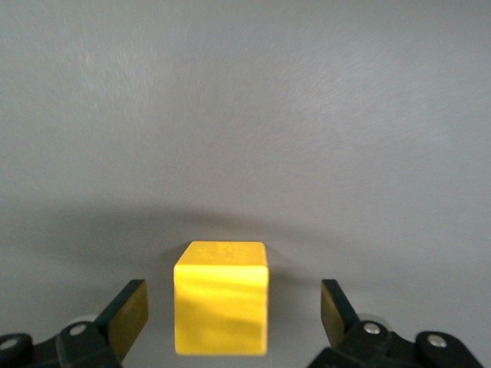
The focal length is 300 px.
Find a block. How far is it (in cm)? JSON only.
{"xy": [221, 307], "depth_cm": 14.9}
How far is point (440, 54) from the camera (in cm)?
19.7
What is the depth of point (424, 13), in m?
0.20
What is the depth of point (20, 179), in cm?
19.6
